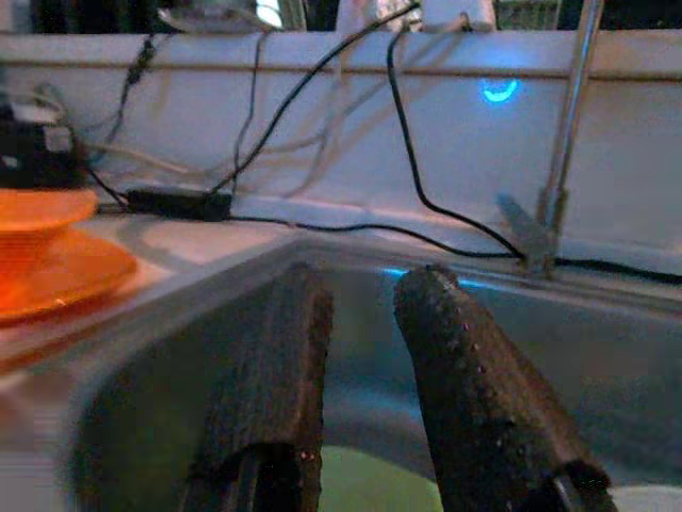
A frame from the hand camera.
Question: From the camera's point of view, is the surface at [587, 316] more than 0.9 metres away? Format: JSON
Answer: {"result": false}

Question: the depth at the surface at [509, 65]? In m, please. Format: JSON
Answer: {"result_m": 0.427}

Question: Measure how much further back the surface at [131, 330] is relative to the surface at [455, 329]. In m, please. Format: JSON
Answer: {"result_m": 0.202}

Question: Can you tell how far the surface at [218, 278] is from the camera? In m, please. Format: JSON
Answer: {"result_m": 0.372}

Question: Please tell me the depth of the surface at [481, 362] as seen from the camera. In m, please. Format: JSON
Answer: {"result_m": 0.066}

